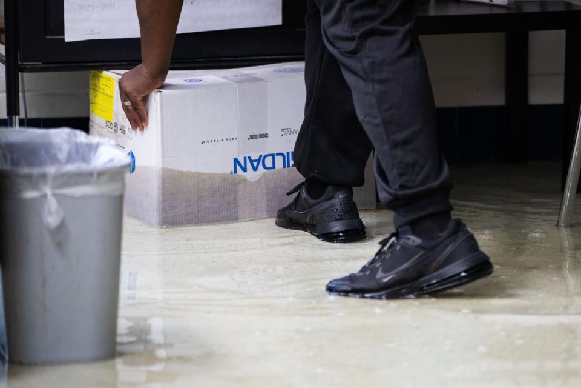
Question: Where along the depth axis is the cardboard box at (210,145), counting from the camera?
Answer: 266.9 cm.

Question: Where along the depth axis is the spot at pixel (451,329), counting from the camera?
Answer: 202.7 cm.

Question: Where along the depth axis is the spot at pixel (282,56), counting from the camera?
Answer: 289.2 cm.

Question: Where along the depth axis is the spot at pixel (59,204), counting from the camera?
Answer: 183.4 cm.

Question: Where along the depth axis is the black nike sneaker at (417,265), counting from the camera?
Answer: 215.6 cm.

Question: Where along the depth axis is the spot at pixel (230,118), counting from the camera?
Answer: 267.5 cm.

